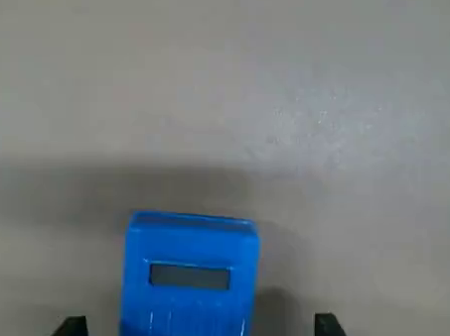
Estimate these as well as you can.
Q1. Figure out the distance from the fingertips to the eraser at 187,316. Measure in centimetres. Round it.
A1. 1 centimetre

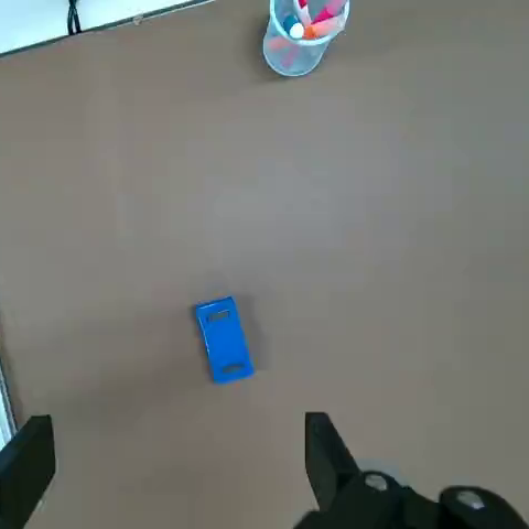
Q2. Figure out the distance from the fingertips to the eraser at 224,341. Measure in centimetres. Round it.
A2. 41 centimetres

